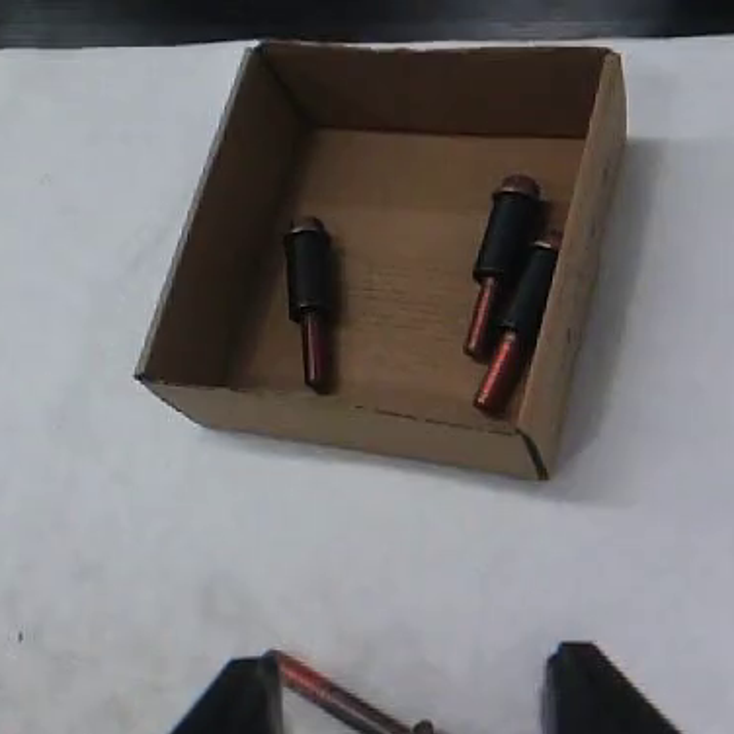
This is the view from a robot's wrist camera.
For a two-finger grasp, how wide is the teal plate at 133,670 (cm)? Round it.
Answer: Not in view.
